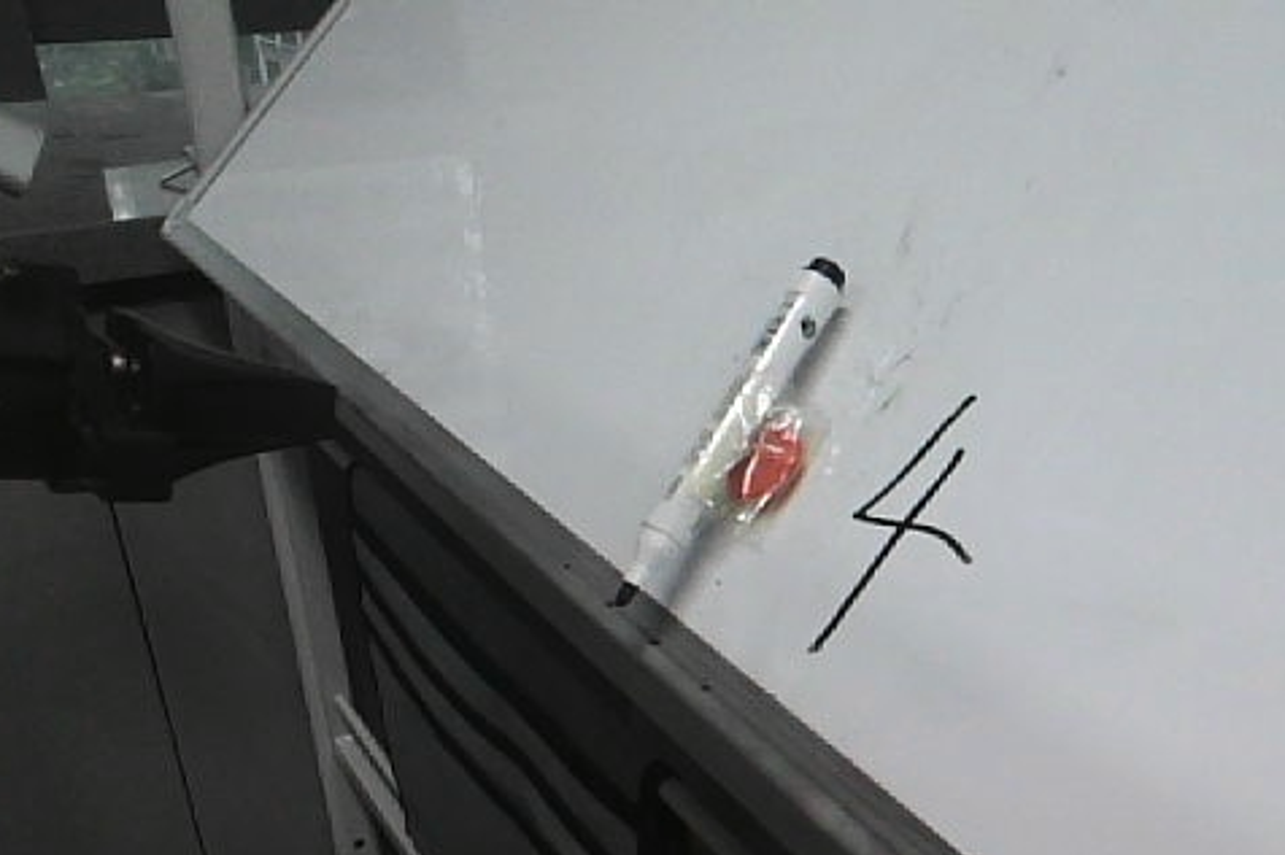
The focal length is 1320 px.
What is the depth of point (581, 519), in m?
0.471
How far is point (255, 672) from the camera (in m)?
1.121
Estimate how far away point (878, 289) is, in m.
0.431
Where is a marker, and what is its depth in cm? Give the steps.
Position in the image: (697, 497)
Edge pixels: (639, 590), (831, 262)
Size in the image = sqrt((831 - 639)^2 + (590 - 262)^2) = 380 px
Actual size: about 12.1 cm
Depth = focal length * actual size / size in the image = 1320 * 12.1 / 380 = 42.0 cm
